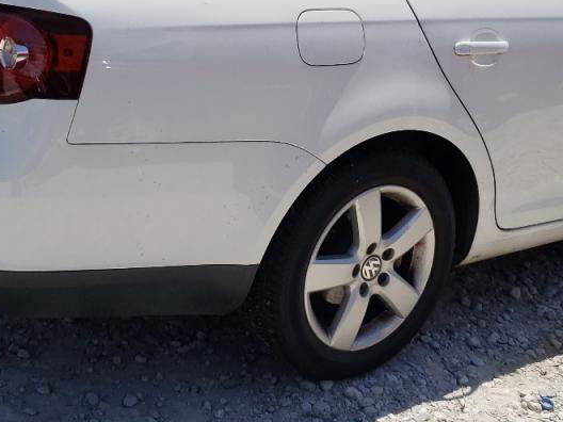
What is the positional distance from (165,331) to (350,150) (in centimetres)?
92

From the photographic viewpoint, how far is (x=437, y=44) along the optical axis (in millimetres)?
3273

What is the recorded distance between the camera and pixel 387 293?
3.46 meters

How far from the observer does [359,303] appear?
340cm

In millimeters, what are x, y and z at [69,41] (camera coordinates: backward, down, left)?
(-2671, -392, 487)

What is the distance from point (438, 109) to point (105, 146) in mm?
1030

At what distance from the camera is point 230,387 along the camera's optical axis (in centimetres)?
344

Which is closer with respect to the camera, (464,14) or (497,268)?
(464,14)

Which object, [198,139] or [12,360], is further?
[12,360]

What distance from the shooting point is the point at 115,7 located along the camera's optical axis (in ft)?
8.93

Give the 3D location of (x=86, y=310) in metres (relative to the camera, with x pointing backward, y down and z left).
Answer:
(-2.93, 0.24, 0.48)

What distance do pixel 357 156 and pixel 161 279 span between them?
647 millimetres

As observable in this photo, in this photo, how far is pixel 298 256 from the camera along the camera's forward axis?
315 cm

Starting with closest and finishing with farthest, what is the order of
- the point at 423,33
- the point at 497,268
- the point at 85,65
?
1. the point at 85,65
2. the point at 423,33
3. the point at 497,268

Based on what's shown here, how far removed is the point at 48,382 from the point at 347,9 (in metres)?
1.35

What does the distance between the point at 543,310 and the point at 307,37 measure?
5.51 feet

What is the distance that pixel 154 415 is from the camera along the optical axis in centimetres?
329

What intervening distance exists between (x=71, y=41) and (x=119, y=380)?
3.80 ft

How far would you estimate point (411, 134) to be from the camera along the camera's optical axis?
334cm

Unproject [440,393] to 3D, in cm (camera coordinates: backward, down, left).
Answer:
(-357, 55, -48)

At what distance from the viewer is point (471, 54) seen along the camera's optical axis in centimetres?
336

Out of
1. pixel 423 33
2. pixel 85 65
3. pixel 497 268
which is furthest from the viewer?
pixel 497 268

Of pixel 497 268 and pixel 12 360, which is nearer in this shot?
pixel 12 360
